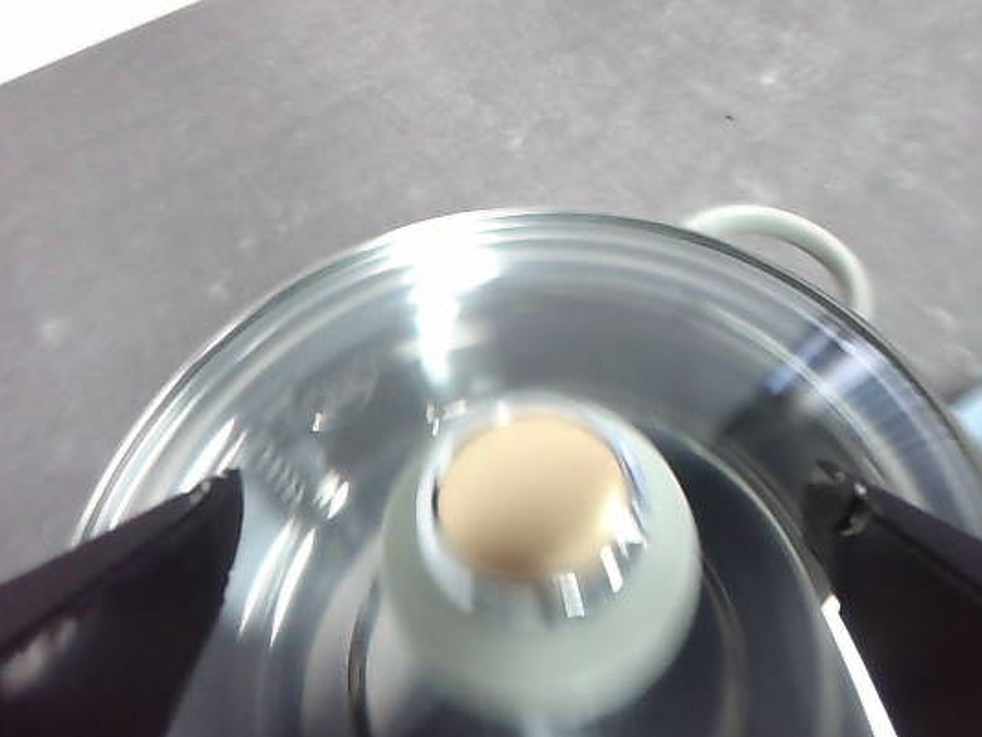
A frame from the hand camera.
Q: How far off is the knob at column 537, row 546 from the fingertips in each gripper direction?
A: right 0.1 in, down 1.0 in, forward 0.8 in
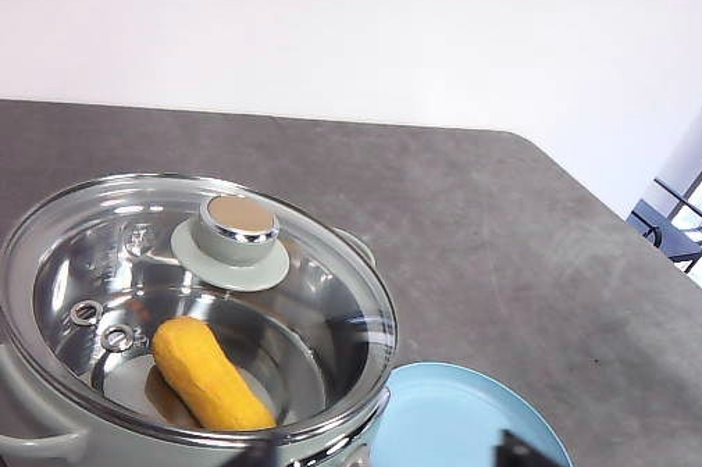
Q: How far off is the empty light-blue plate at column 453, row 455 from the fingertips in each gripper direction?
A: right 2.2 in, down 8.8 in, forward 14.0 in
